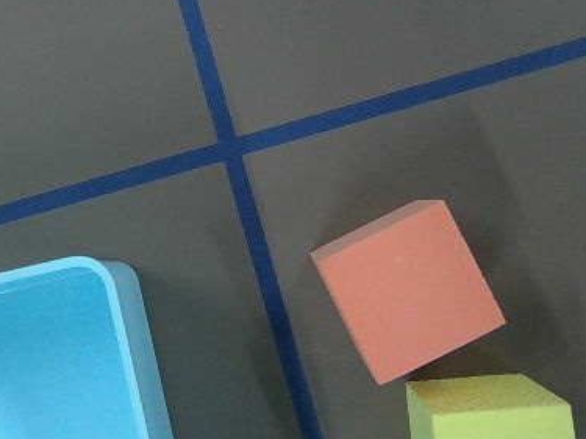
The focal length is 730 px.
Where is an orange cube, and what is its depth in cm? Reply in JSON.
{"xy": [407, 285], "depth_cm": 31.7}
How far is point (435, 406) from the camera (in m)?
0.326
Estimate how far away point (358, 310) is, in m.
0.318
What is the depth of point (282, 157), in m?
0.381
